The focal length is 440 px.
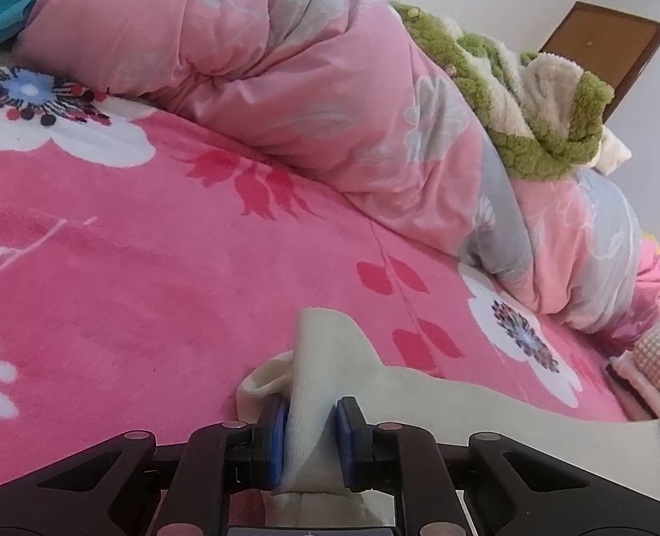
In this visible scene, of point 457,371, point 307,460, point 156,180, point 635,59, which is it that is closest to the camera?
point 307,460

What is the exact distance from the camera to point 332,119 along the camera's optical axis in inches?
15.91

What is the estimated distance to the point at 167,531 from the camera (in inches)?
2.19

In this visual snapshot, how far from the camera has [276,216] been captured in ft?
1.187

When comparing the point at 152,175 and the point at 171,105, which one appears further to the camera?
the point at 171,105

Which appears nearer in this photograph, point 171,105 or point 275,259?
point 275,259

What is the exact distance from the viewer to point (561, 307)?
695 mm

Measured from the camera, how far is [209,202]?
0.309 metres

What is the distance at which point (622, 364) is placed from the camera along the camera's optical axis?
2.242 ft

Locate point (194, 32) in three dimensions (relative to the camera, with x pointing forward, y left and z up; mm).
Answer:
(318, 108, 195)

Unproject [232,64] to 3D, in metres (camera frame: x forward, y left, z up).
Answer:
(0.367, 0.085, 0.186)

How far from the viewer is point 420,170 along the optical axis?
481mm

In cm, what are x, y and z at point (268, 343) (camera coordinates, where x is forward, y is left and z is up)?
(22.0, 3.1, -3.8)

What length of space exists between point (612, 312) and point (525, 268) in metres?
0.324

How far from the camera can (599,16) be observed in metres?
2.092

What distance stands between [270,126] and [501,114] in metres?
0.284

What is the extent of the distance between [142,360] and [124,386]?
1.7 cm

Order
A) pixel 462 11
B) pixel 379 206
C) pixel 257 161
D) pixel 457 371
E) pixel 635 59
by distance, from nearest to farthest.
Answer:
1. pixel 457 371
2. pixel 257 161
3. pixel 379 206
4. pixel 635 59
5. pixel 462 11

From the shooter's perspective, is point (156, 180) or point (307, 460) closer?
point (307, 460)

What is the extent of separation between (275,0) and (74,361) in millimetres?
362

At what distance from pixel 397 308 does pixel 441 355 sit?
54 millimetres

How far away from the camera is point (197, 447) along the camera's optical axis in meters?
0.084

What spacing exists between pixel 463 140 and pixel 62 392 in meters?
0.473
